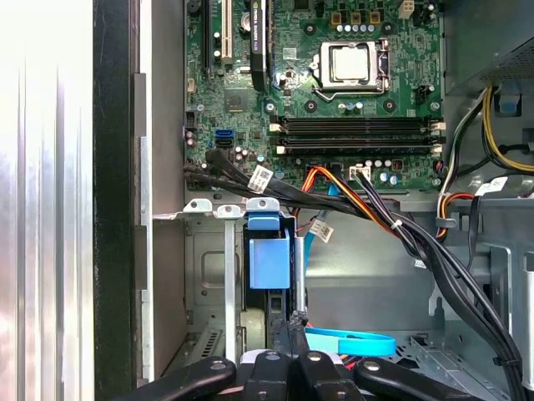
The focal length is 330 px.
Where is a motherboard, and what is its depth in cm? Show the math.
Position in the image: (301, 83)
Edge pixels: (187, 94), (440, 94)
Size in pixels = 440 - 187 = 253 px
Real size ≈ 24.4 cm
Distance = focal length × real size / size in pixels = 330 × 24.4 / 253 = 31.8 cm
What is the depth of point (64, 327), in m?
0.332
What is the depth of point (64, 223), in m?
0.333
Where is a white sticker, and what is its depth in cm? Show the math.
Position in the image: (262, 175)
Edge pixels: (254, 191), (265, 168)
Size in pixels = √((265 - 254)² + (191 - 168)²) = 25 px
Real size ≈ 2.0 cm
Distance = focal length × real size / size in pixels = 330 × 2.0 / 25 = 26.4 cm
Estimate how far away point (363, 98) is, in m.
0.315
